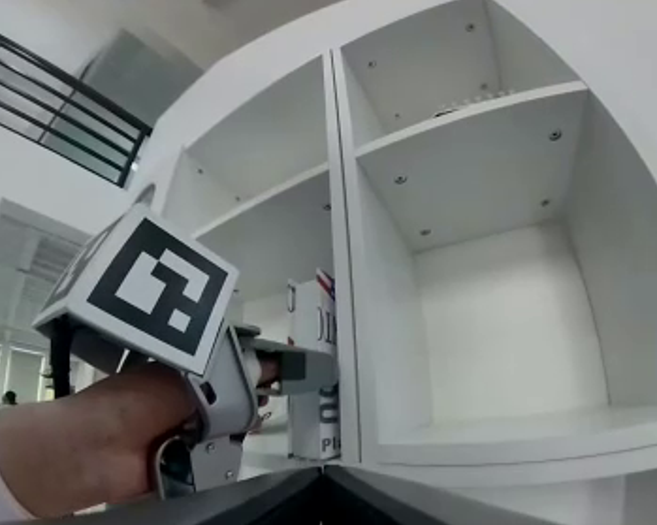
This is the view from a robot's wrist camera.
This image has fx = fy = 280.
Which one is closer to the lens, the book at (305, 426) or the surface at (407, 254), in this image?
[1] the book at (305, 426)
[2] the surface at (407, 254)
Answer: [1]
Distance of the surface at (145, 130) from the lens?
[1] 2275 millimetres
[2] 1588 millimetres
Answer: [1]
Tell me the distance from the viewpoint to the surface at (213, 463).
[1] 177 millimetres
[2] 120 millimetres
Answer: [2]
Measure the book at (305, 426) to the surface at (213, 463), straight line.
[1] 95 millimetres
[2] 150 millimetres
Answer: [1]
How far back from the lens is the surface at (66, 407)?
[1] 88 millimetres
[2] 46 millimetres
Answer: [1]
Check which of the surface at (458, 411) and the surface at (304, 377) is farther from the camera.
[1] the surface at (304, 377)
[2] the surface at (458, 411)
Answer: [2]
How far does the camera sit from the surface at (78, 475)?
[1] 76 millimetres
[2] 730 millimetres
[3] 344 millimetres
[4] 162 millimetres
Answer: [1]
